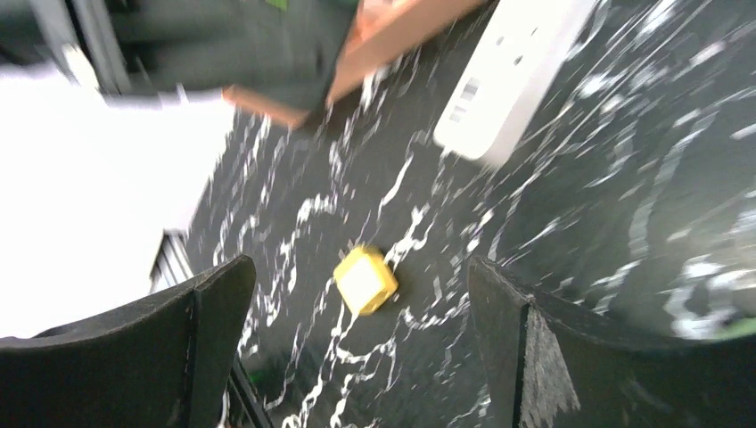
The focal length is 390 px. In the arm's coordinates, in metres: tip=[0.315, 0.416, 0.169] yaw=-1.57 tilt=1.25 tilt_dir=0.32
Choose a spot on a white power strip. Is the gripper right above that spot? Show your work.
White power strip: at (534, 28)
Where the gripper would land: (519, 284)
Error right in the picture ~ 0.040 m
Error up in the picture ~ 0.159 m
Picture right, in the arm's axes = (cos(yaw), sin(yaw)) = (cos(-1.57), sin(-1.57)) = (0.001, -1.000)
Picture up, in the arm's axes = (-sin(yaw), cos(yaw)) = (1.000, 0.001)
Move = error right * picture right + error up * picture up = 0.040 * (0.001, -1.000) + 0.159 * (1.000, 0.001) = (0.159, -0.040) m
Target = tip + move = (0.315, 0.416) + (0.159, -0.040) = (0.474, 0.376) m
Distance to move = sqrt(0.159**2 + (-0.040)**2) = 0.164 m
Lined up (within 0.02 m)? 0.164 >= 0.02, so no
